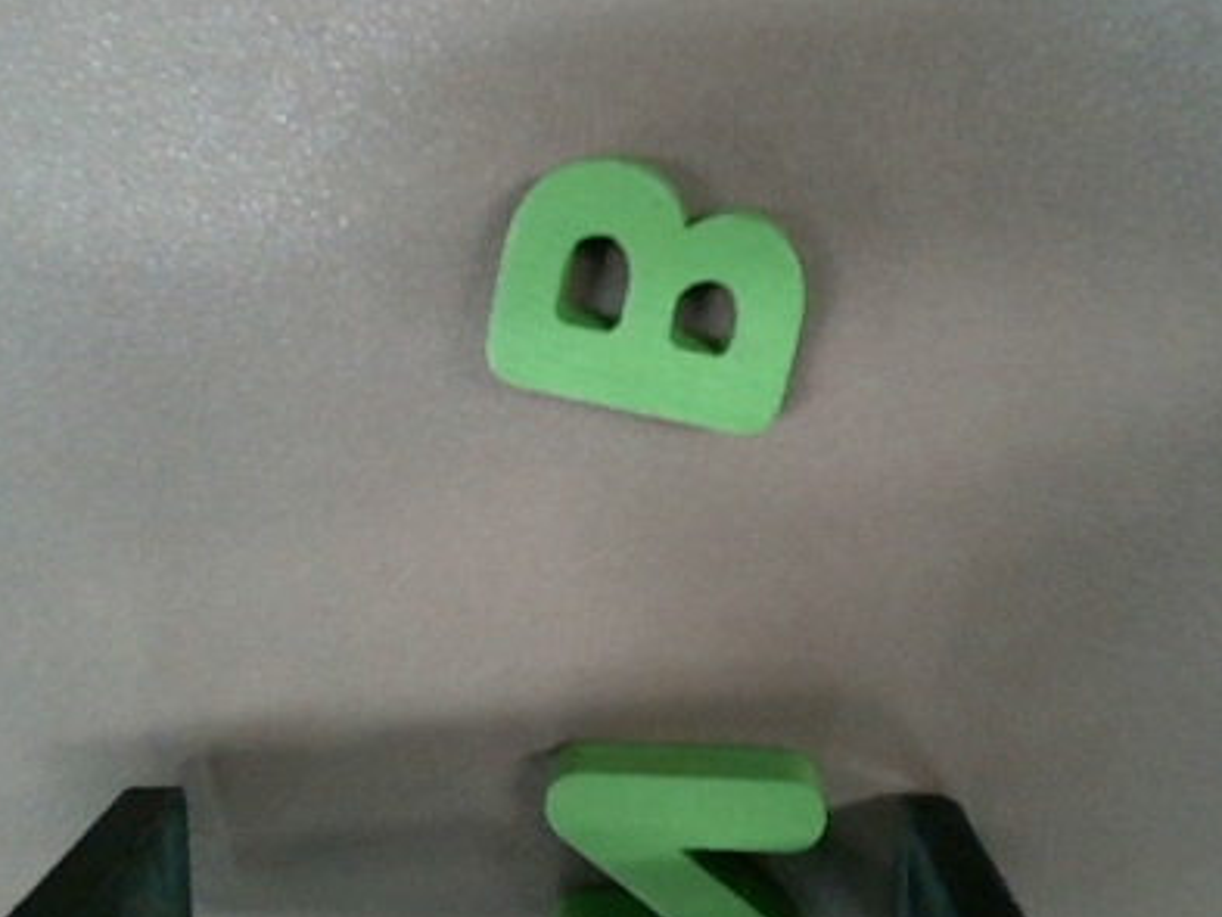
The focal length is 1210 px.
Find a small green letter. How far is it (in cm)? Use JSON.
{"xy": [632, 365], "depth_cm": 12.4}
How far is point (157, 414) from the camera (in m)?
0.137
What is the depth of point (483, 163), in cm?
12.8
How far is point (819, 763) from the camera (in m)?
0.142
